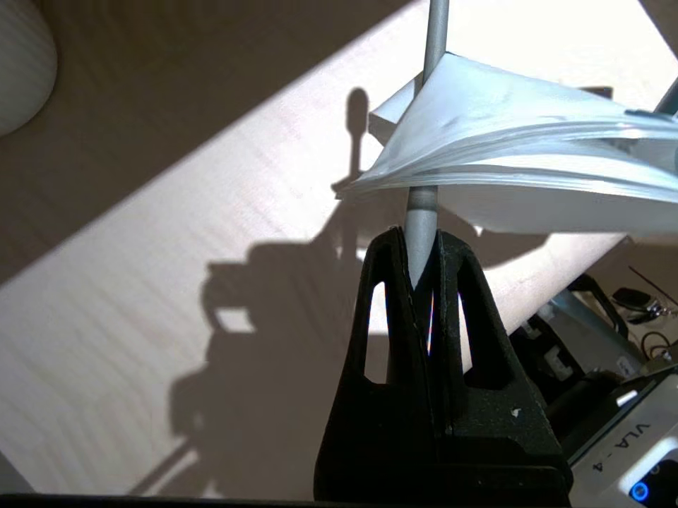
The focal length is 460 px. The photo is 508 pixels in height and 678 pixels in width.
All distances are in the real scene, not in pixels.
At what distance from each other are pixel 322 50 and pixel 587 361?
762 millimetres

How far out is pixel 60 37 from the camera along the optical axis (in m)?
0.257

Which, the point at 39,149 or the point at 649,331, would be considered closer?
the point at 39,149

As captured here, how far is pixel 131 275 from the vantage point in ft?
0.843

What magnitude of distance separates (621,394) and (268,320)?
0.363m

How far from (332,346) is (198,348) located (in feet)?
0.240

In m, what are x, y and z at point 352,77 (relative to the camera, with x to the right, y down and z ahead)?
(0.008, -0.104, 0.271)

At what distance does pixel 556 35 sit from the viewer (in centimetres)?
29.1

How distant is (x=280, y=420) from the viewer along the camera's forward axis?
0.862ft

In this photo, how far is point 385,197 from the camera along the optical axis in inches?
10.59

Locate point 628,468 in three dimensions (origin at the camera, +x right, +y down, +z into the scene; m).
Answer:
(0.229, 0.170, 0.340)

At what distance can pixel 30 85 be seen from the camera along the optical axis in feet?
0.777

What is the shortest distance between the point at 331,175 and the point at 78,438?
0.646 feet

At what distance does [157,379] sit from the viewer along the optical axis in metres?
0.257

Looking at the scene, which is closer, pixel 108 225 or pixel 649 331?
pixel 108 225

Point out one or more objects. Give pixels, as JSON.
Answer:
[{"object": "bag", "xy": [561, 169]}, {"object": "toothbrush", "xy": [420, 219]}]

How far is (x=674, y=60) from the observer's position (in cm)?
29.2
